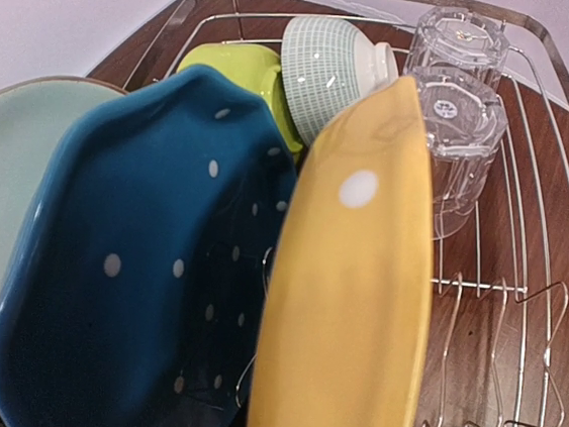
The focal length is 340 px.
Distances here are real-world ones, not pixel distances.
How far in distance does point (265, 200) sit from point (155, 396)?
11.5 cm

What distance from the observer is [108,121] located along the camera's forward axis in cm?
7.2

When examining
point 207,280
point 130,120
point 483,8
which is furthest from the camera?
point 483,8

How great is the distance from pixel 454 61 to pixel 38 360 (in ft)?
0.804

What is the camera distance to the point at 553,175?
0.257 meters

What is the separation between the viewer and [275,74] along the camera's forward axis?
19.4 cm

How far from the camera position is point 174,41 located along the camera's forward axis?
15.67 inches

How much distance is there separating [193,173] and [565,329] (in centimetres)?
29.2

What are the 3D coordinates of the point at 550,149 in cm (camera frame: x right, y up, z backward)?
(26.9, 6.8, -26.9)

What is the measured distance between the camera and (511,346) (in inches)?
7.99

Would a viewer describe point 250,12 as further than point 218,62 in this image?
Yes

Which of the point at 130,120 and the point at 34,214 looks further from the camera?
the point at 130,120

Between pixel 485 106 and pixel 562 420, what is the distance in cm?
24.2

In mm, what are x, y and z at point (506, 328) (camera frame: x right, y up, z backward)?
(168, -86, -209)

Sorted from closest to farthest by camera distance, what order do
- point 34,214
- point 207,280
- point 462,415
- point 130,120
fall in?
point 34,214 → point 130,120 → point 207,280 → point 462,415

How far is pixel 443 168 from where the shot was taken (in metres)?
0.161

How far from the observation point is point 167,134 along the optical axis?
0.106m

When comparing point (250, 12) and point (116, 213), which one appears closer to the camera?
point (116, 213)

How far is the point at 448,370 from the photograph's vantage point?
0.204 meters

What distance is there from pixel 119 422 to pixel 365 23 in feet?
1.460

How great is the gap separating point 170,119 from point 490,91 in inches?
6.68

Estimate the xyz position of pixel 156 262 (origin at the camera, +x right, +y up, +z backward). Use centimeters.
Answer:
(-4.3, -1.6, -10.8)

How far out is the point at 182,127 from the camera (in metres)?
0.113
